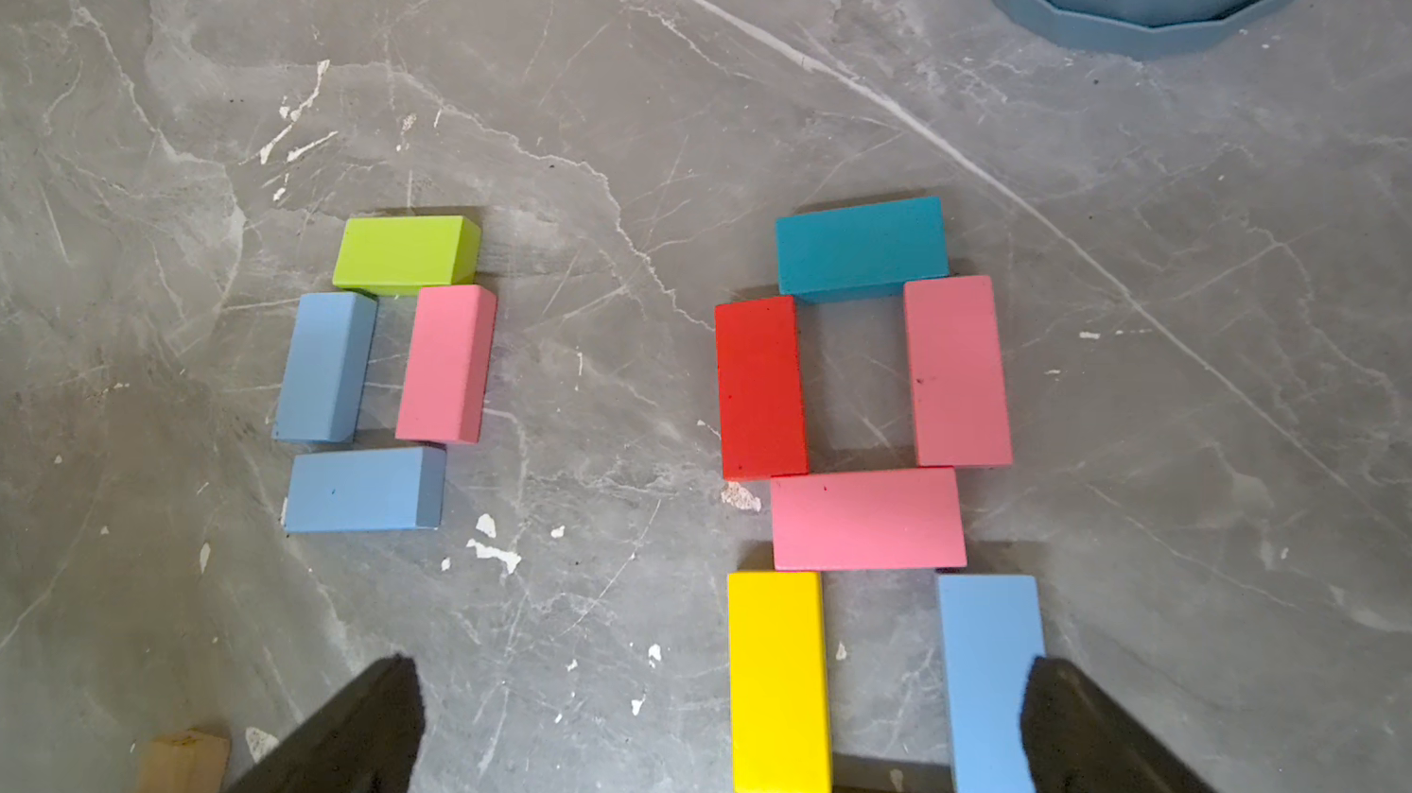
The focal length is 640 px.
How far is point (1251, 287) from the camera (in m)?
0.213
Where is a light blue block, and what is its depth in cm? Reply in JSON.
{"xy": [848, 253], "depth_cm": 23.1}
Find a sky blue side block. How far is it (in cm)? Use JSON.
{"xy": [986, 604], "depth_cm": 19.3}
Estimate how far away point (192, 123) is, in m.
0.344
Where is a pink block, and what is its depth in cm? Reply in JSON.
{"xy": [854, 522], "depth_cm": 20.7}
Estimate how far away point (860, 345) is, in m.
0.236
